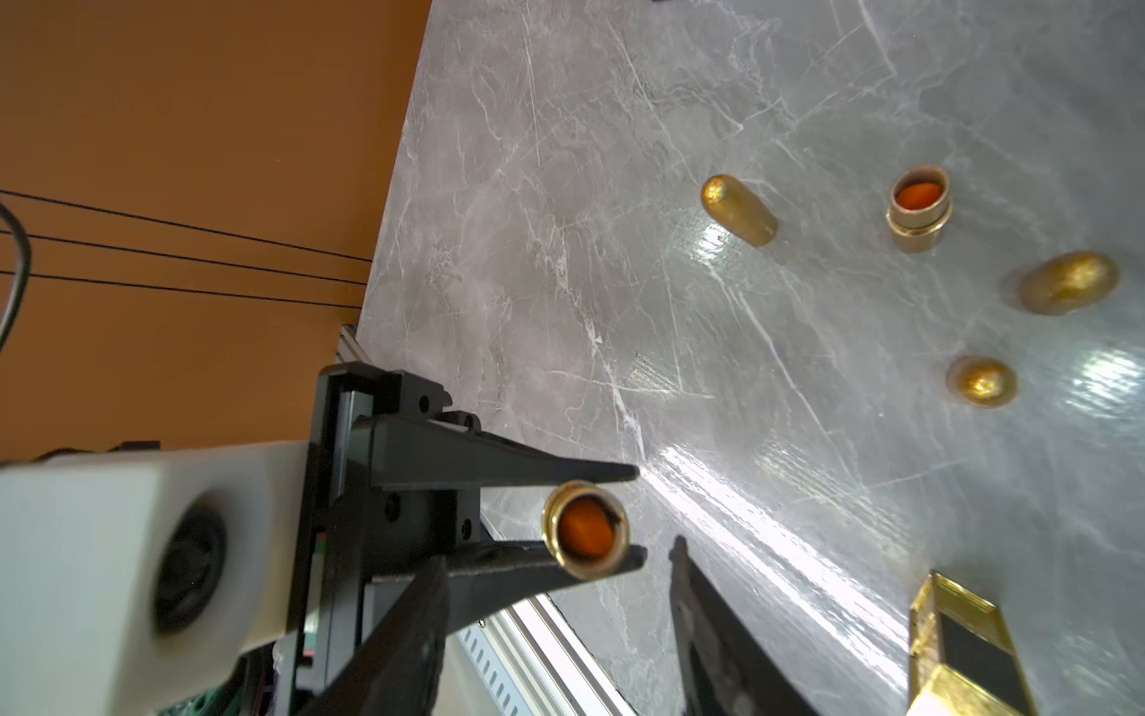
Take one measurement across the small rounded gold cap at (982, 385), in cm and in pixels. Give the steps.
Physical size ≈ 1.7 cm
Edges: (982, 357), (982, 406)
Size in pixels = 406 − 357 = 49 px
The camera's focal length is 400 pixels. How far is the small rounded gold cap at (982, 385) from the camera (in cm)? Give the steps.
Distance = focal length × physical size ÷ size in pixels = 400 × 1.7 ÷ 49 = 13.9 cm
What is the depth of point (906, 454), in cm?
18.6
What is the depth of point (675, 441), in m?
0.260
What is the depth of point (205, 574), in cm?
7.5
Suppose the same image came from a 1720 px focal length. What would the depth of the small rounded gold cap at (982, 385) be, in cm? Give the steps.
Distance = focal length × physical size ÷ size in pixels = 1720 × 1.7 ÷ 49 = 59.7 cm
